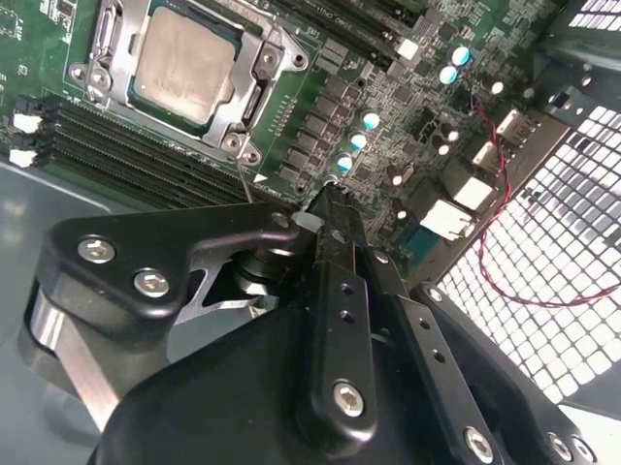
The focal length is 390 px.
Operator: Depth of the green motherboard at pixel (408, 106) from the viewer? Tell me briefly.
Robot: It's about 0.196 meters away.
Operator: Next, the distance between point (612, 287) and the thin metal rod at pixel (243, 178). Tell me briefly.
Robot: Looks like 0.171 meters.
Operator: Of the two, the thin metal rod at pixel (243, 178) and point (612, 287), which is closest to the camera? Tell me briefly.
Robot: Point (612, 287) is nearer.
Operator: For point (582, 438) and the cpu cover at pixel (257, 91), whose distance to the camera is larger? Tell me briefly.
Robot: The cpu cover at pixel (257, 91) is deeper.
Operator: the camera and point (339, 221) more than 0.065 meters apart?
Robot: yes
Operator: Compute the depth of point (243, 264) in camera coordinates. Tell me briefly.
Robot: 0.107 meters.
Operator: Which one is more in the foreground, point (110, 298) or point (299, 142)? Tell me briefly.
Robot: Point (110, 298) is closer.
